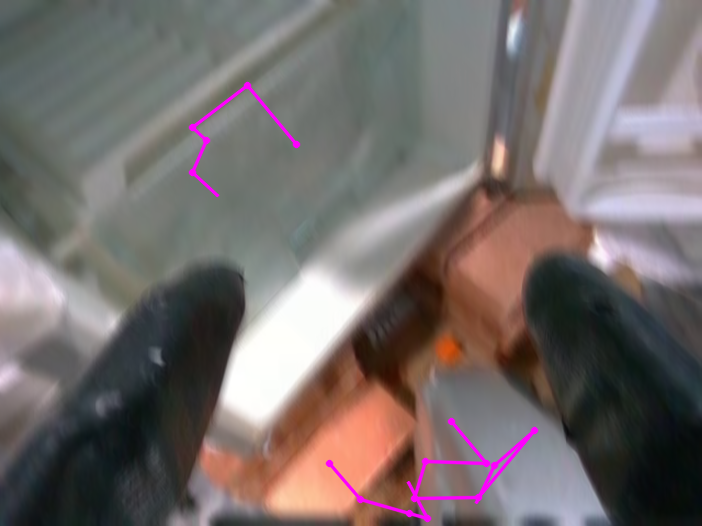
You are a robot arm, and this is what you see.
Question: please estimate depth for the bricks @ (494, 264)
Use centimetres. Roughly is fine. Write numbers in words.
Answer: Fifty-three centimetres

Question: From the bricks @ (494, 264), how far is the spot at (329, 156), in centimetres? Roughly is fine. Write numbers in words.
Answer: Twenty-four centimetres

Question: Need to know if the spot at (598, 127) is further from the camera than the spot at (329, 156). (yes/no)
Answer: No

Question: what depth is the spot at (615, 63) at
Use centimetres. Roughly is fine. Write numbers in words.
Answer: Thirty centimetres

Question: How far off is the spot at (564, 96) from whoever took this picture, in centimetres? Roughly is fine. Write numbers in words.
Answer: Thirty-nine centimetres

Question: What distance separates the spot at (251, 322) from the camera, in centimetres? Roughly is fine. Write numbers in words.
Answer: Forty-six centimetres

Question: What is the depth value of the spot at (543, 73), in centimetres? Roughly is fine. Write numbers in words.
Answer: Thirty-nine centimetres

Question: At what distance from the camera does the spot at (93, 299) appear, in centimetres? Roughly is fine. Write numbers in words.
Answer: Thirty centimetres

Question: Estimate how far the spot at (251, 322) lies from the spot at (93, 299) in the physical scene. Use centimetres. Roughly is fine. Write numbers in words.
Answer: Eighteen centimetres

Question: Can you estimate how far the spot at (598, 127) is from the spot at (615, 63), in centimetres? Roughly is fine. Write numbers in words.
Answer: Six centimetres

